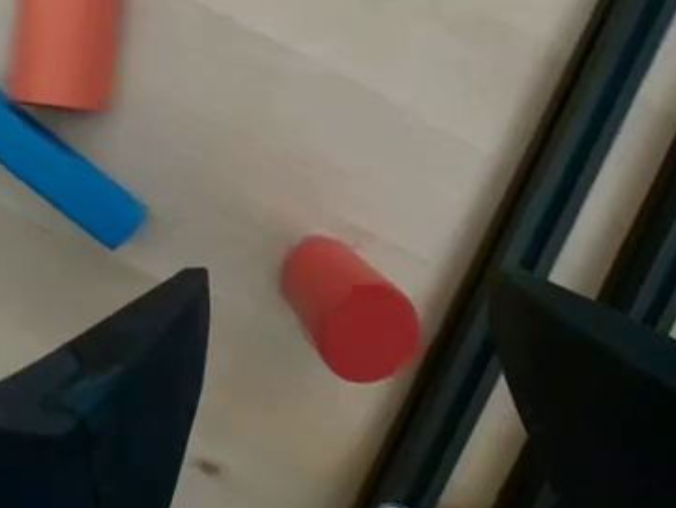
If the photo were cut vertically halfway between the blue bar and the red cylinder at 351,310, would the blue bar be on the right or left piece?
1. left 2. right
1
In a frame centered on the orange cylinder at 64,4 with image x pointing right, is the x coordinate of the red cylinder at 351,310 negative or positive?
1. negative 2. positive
2
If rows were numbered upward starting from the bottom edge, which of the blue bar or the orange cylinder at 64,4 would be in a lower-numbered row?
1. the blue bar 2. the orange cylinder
1
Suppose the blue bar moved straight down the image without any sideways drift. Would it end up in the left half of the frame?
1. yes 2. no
1
